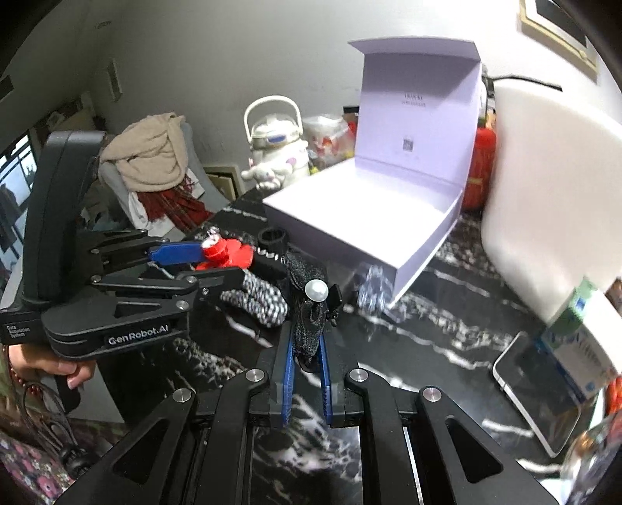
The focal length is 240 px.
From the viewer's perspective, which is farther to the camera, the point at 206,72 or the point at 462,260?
the point at 206,72

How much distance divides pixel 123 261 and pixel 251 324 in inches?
6.04

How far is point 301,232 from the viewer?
304mm

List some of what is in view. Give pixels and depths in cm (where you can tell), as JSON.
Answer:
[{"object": "phone", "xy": [544, 388]}, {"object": "checkered scrunchie", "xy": [257, 299], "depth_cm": 25.0}, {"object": "pearl", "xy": [316, 290], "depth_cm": 11.1}]

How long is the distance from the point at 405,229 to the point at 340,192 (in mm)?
160

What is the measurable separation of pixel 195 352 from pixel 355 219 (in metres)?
0.296

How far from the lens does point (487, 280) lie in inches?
9.65

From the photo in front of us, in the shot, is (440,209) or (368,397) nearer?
(368,397)

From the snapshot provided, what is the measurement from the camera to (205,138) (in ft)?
3.179

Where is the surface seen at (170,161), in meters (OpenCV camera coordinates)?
(-0.553, -0.420, 0.793)

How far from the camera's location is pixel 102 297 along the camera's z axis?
0.088 meters

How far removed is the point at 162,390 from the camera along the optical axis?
19.9cm

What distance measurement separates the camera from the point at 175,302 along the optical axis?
112 millimetres

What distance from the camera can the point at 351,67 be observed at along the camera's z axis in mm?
470

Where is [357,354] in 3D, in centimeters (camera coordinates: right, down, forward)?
(4.8, 8.5, 21.4)

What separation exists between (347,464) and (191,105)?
1.312 metres

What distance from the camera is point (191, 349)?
23.8 cm

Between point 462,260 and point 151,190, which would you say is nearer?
point 462,260
